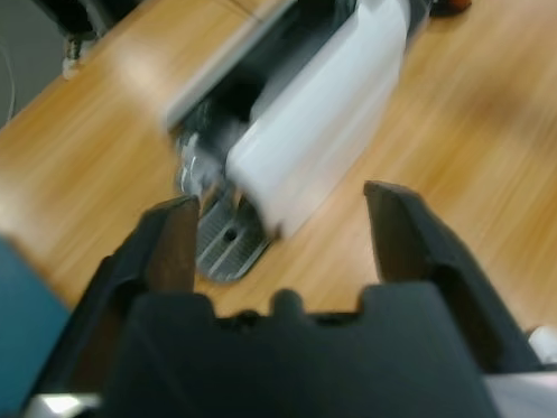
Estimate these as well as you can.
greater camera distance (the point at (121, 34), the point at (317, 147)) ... the point at (121, 34)
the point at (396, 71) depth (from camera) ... 30.2 cm
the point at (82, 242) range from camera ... 41.3 cm
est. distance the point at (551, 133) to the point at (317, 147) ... 37.5 cm
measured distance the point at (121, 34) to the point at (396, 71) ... 43.2 cm
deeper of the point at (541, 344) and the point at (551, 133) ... the point at (551, 133)
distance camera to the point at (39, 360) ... 36.9 cm
